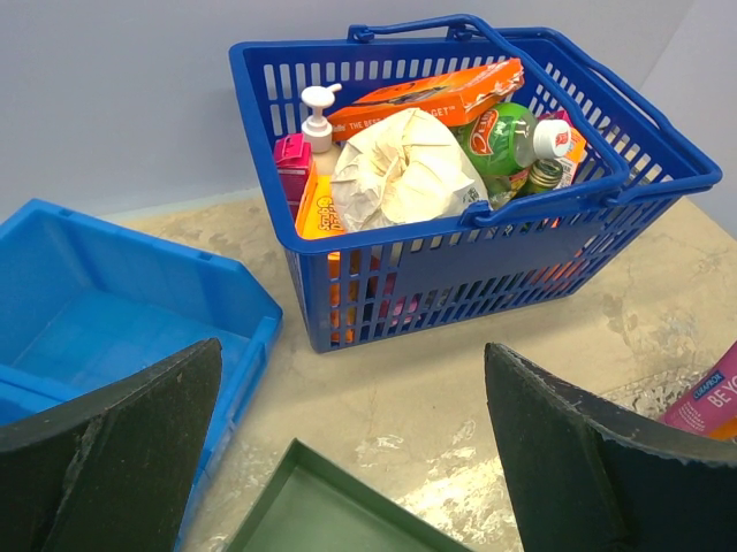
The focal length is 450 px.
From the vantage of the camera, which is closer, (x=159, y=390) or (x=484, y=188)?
(x=159, y=390)

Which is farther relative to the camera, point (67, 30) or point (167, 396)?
point (67, 30)

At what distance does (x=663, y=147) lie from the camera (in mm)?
425

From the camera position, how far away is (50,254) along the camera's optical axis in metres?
0.416

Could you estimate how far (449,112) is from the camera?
356mm

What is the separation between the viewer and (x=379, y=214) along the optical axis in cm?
32.6

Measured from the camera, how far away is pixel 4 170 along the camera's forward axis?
473mm

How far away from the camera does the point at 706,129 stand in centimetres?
70.6

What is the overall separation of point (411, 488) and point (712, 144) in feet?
2.337

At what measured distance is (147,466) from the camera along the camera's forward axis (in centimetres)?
9.9

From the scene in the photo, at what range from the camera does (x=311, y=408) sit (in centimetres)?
42.6

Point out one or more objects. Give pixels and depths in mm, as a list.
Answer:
- blue plastic shopping basket (484, 265): 400 mm

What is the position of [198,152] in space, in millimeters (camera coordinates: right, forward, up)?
(-216, 544, 155)

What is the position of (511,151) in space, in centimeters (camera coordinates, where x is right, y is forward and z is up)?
(11.3, 37.1, 10.7)

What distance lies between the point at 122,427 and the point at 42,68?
48.1cm

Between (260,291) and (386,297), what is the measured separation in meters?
0.111

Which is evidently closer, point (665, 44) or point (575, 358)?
point (575, 358)
